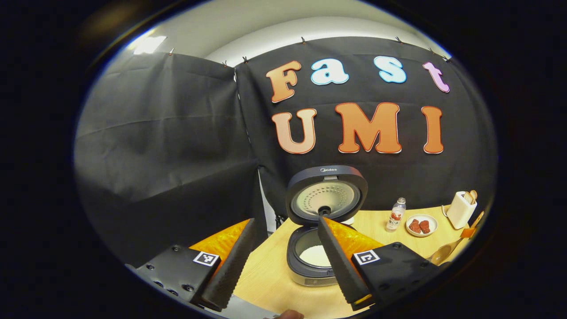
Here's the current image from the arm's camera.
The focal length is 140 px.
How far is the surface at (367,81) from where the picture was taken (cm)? 55.1 centimeters
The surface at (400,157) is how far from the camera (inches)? 21.9 inches
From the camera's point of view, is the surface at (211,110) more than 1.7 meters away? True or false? false
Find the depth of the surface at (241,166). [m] 1.027 meters
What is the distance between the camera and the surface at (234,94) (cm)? 102.7 centimeters
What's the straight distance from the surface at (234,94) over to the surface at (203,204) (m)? 1.005 meters
